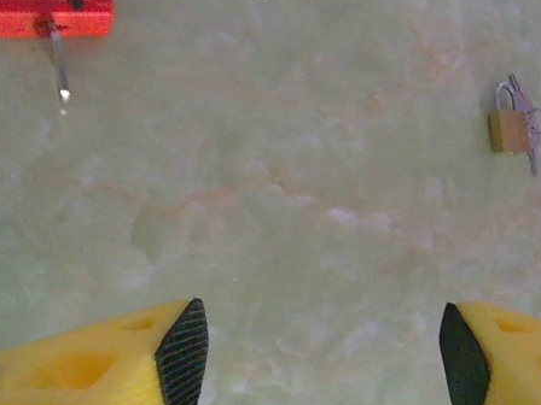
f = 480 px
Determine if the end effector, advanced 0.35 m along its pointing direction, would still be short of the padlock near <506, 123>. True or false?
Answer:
False
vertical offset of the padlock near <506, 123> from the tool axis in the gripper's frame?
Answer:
Down 0.048 m
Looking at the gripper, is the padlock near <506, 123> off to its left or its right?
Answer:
Right
